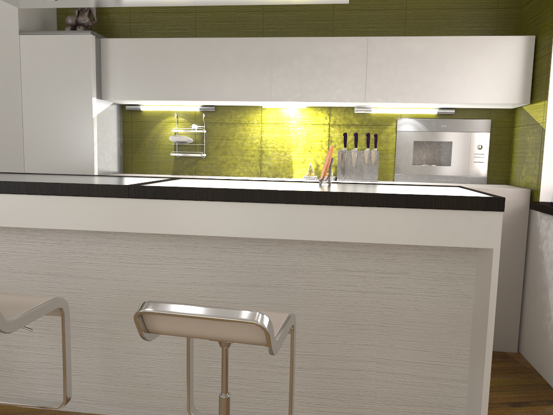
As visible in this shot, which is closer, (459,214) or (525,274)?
(459,214)

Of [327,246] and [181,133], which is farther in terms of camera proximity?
[181,133]

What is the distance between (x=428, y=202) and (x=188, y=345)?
3.43 feet

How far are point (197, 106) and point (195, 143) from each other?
28cm

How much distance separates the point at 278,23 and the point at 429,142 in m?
1.43

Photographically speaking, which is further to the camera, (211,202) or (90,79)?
(90,79)

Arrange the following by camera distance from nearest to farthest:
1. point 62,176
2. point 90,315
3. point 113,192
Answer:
point 113,192 < point 90,315 < point 62,176

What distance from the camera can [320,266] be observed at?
6.95 feet

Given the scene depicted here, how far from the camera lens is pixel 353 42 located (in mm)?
3221

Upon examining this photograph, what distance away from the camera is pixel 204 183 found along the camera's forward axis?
2.24 meters

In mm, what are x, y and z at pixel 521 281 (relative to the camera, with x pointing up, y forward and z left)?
(-480, 3132, -1598)

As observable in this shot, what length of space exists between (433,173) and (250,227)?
2.09 meters

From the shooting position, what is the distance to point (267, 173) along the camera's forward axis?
3728 millimetres

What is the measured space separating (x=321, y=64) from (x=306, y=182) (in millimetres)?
1143

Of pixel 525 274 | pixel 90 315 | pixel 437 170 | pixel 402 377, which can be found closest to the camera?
pixel 402 377

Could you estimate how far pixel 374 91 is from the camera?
3.24 metres

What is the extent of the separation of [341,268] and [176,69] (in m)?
2.04

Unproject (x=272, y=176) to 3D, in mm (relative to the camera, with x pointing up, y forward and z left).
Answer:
(243, 3724, 27)

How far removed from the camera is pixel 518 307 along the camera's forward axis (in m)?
3.15

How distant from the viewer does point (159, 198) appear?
1.96 meters

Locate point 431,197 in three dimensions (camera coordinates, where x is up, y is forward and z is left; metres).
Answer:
(0.04, 1.82, -0.59)

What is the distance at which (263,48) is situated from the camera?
130 inches

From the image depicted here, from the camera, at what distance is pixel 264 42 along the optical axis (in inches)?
130
